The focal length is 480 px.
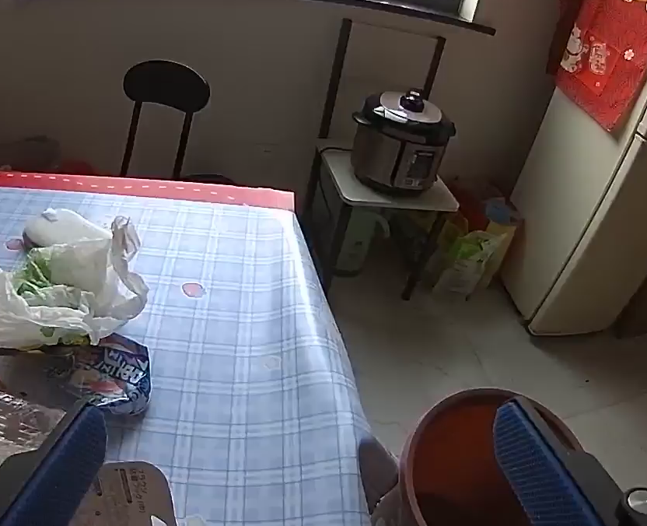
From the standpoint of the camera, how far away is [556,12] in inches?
56.87

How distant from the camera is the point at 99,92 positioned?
1332mm

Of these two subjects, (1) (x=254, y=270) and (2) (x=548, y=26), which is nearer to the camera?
(1) (x=254, y=270)

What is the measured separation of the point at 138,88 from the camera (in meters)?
1.098

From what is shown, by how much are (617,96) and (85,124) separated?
1.704m

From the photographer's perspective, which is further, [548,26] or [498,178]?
[498,178]

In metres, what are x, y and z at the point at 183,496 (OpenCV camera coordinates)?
(-0.121, 0.207, 0.375)

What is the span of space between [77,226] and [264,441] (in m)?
0.386

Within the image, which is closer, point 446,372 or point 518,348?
point 446,372

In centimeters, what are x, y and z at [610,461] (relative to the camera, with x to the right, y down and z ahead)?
(99.5, 67.1, 132.3)

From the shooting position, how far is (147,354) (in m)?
0.449

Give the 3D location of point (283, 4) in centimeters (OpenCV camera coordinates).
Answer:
(-11.3, -78.8, 130.4)

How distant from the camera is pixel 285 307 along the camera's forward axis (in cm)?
55.9

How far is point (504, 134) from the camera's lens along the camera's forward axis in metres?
1.781

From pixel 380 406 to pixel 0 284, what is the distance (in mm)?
1163

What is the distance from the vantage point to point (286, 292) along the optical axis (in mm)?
582

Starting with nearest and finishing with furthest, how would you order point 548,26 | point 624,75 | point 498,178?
point 624,75
point 548,26
point 498,178

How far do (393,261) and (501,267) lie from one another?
0.460 metres

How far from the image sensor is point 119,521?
29.9cm

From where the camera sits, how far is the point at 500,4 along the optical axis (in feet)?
4.665

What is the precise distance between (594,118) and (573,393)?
955 millimetres

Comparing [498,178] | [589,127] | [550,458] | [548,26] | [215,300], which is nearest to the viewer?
[550,458]

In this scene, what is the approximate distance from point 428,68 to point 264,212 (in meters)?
1.124
